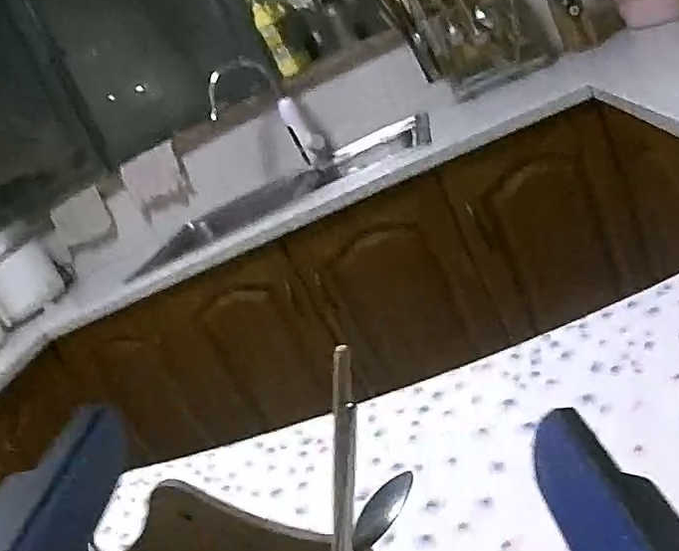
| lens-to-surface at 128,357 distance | 145.8 cm |
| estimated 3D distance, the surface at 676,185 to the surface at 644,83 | 19.2 cm |
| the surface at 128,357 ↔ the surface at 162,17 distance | 111.1 cm |
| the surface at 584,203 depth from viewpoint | 117.6 cm |
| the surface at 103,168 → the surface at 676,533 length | 218.7 cm |
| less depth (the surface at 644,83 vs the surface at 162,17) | the surface at 644,83 |
